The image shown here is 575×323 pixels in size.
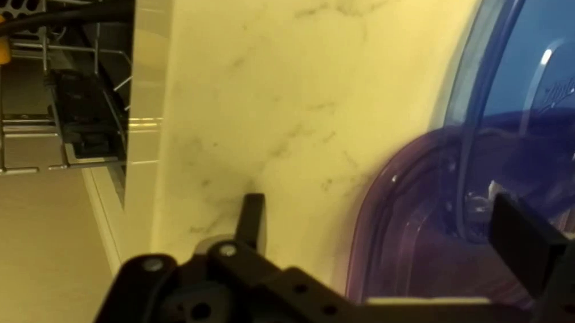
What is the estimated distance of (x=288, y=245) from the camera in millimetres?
183

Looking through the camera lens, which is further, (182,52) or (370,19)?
(370,19)

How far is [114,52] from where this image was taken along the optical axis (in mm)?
464

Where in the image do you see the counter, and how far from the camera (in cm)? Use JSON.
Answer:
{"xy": [289, 79], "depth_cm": 13.9}

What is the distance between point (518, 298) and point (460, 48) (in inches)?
8.52

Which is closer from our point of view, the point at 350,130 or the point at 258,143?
the point at 258,143

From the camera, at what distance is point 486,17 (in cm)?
16.8

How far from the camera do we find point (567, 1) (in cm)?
18.9

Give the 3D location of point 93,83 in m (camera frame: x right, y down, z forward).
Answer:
(-0.207, -0.084, 0.460)

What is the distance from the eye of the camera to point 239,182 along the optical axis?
0.151 metres

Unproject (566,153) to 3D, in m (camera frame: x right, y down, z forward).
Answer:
(0.179, -0.005, 0.261)

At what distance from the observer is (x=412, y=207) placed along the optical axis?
0.205 meters

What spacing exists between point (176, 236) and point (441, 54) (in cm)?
12.6

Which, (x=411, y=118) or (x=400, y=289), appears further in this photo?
(x=400, y=289)

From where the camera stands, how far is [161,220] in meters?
0.142

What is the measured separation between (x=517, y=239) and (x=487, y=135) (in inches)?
3.44

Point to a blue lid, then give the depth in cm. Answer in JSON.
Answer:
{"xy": [529, 73], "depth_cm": 20.5}

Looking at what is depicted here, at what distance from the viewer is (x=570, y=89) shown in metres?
0.230

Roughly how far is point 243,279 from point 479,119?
149mm
